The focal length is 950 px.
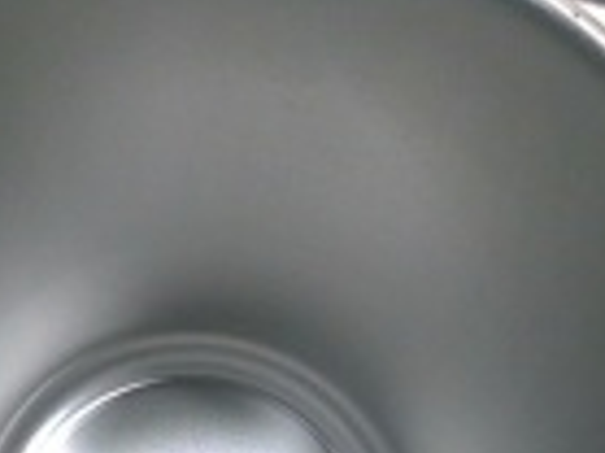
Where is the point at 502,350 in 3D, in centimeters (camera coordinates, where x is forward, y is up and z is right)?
(10.4, -1.3, 2.0)

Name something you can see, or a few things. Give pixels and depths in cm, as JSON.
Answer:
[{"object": "steel cup", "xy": [250, 350], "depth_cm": 12.7}]

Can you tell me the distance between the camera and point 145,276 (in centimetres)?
11.8

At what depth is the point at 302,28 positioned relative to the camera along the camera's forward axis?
0.324ft

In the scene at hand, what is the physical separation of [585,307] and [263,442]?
0.05 m

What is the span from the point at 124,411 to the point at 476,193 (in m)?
0.06

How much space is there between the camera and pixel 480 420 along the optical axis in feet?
0.35

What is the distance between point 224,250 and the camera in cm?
11.7

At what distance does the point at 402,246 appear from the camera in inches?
4.27

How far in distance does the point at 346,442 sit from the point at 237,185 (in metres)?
0.04

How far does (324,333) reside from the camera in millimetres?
121

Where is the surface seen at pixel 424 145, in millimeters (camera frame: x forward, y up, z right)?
(103, 8, 12)

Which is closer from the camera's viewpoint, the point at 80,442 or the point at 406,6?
the point at 406,6

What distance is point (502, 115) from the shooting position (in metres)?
0.10

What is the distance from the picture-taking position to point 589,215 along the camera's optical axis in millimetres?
95

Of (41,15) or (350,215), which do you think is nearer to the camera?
(41,15)
